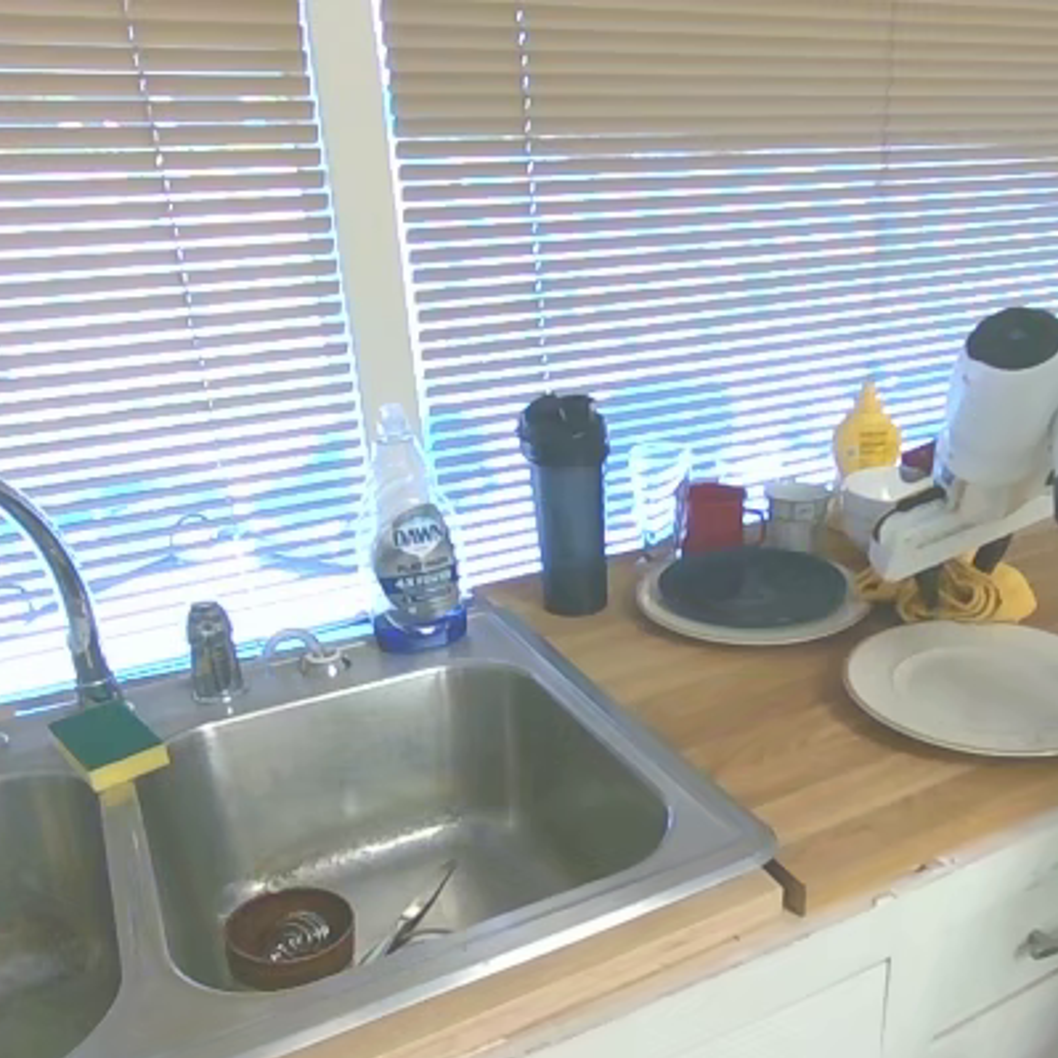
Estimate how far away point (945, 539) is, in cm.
95.9
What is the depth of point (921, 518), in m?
0.931
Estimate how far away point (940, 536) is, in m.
0.957
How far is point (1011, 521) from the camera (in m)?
0.979
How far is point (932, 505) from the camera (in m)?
0.931
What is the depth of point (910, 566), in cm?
97.3
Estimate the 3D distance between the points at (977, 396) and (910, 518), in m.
0.147
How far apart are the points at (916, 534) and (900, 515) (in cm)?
2.5
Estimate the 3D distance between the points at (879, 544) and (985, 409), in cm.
17.8
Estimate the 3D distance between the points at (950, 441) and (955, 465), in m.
0.021
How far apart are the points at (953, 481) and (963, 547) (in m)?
0.107
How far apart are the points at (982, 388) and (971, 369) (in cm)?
1.7
